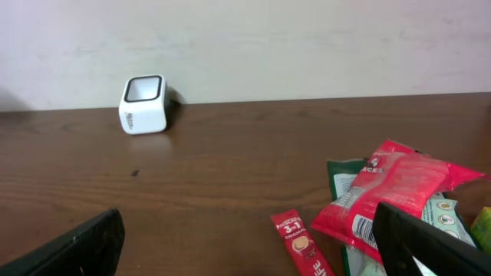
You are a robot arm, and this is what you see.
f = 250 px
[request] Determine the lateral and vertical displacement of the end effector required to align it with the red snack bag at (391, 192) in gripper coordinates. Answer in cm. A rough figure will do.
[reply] Right 14 cm / down 7 cm.
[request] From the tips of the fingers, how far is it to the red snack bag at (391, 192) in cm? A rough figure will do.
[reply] Around 20 cm.
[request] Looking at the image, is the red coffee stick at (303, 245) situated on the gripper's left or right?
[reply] Right.
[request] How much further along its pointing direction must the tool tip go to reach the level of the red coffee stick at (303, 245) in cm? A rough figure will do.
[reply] Around 12 cm.
